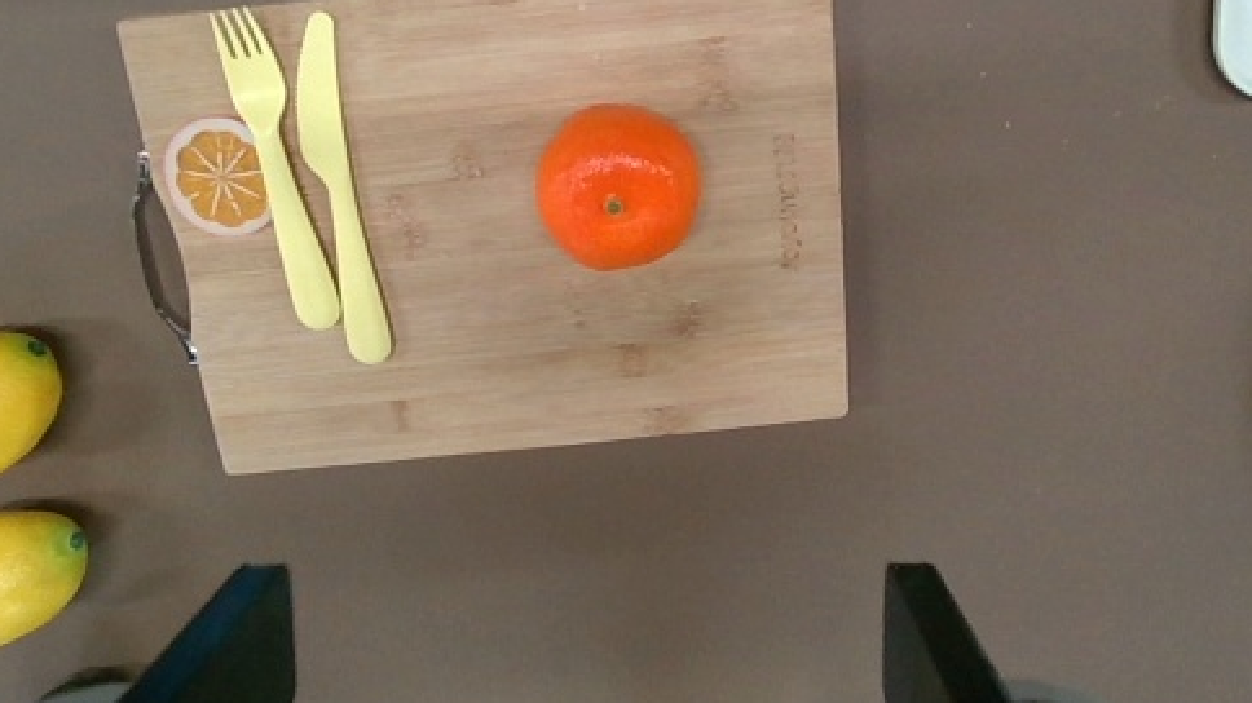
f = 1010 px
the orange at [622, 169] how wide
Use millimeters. around 71 mm
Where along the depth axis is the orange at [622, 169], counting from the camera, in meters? around 0.426 m
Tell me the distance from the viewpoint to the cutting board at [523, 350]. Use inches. around 20.0 in
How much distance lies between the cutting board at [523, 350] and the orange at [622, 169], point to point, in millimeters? around 132 mm
